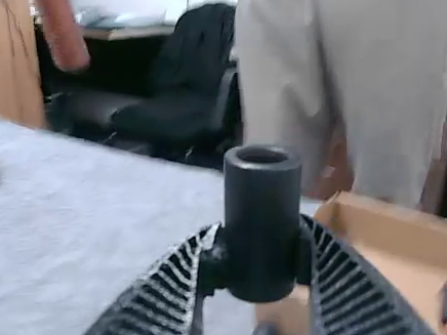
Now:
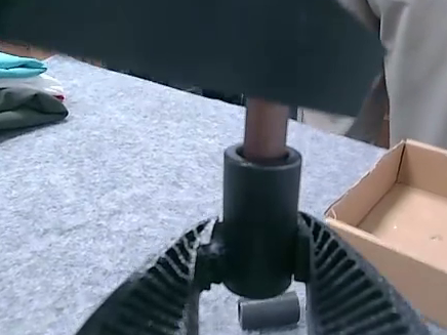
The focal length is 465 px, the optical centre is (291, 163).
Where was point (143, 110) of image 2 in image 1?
[80, 174]
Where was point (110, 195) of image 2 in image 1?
[36, 264]
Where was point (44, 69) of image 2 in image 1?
out of view
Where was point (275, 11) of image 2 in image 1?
moved
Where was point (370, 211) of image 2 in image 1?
hidden
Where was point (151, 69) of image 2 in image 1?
moved
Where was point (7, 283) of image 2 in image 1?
out of view
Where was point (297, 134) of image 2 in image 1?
hidden
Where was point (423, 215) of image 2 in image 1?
hidden
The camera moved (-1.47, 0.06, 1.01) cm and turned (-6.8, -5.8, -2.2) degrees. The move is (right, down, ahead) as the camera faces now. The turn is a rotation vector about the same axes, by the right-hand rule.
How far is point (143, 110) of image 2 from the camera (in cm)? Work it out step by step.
Same point in image 1: (80, 174)
Lens distortion: small
With the camera's turn undone = (80, 174) rotated by (6.8, 5.8, 2.2) degrees = (134, 112)
Shift in x = 134 - 143 = -9 px, too small to triangulate
Estimated depth ≈ 53.8 cm
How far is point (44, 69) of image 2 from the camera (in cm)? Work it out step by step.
Same point in image 1: out of view, so can't triangulate
Estimated depth ≈ 51.3 cm
